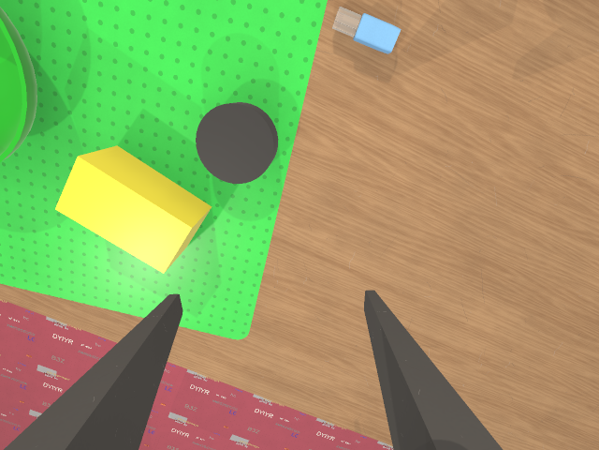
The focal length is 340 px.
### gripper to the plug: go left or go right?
I'm going with right.

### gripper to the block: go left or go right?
I'm going with left.

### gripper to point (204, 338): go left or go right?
I'm going with left.

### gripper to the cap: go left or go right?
I'm going with left.

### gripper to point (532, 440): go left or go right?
I'm going with right.

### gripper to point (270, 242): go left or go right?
I'm going with left.

